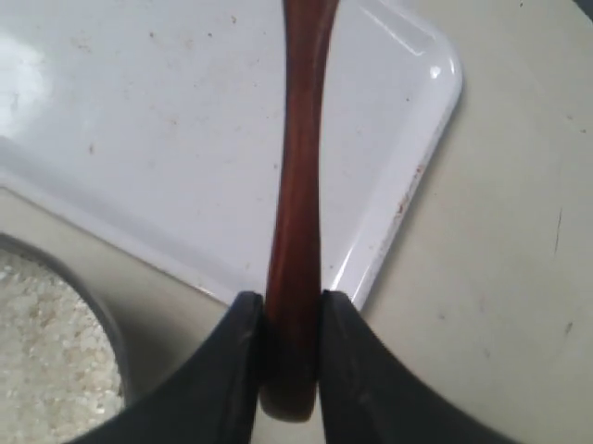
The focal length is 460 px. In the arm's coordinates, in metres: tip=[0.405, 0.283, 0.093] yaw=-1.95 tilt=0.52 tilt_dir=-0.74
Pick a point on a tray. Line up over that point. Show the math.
Tray: pixel (143, 105)
Where the gripper would land: (293, 324)
Error right in the picture ≈ -0.054 m
Error up in the picture ≈ 0.092 m
Picture right, in the arm's axes = (cos(yaw), sin(yaw)) = (cos(-1.95), sin(-1.95)) = (-0.370, -0.929)
Picture up, in the arm's axes = (-sin(yaw), cos(yaw)) = (0.929, -0.370)
Move = error right · picture right + error up · picture up = -0.054 · (-0.370, -0.929) + 0.092 · (0.929, -0.370) = (0.105, 0.016) m
New position = tip + move = (0.405, 0.283) + (0.105, 0.016) = (0.510, 0.299) m
Length of the move = √(0.105² + 0.016²) = 0.106 m
Lined up before moving (within 0.02 m)? 0.106 ≥ 0.02, so no
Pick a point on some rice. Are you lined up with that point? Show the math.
Rice: pixel (60, 383)
Where the gripper would land: (293, 324)
Error right in the picture ≈ -0.071 m
Error up in the picture ≈ -0.029 m
Picture right, in the arm's axes = (cos(yaw), sin(yaw)) = (cos(-1.95), sin(-1.95)) = (-0.370, -0.929)
Picture up, in the arm's axes = (-sin(yaw), cos(yaw)) = (0.929, -0.370)
Move = error right · picture right + error up · picture up = -0.071 · (-0.370, -0.929) + (-0.029) · (0.929, -0.370) = (-0.001, 0.077) m
New position = tip + move = (0.405, 0.283) + (-0.001, 0.077) = (0.404, 0.360) m
Length of the move = √((-0.001)² + 0.077²) = 0.077 m
Lined up (within 0.02 m)? 0.077 ≥ 0.02, so no
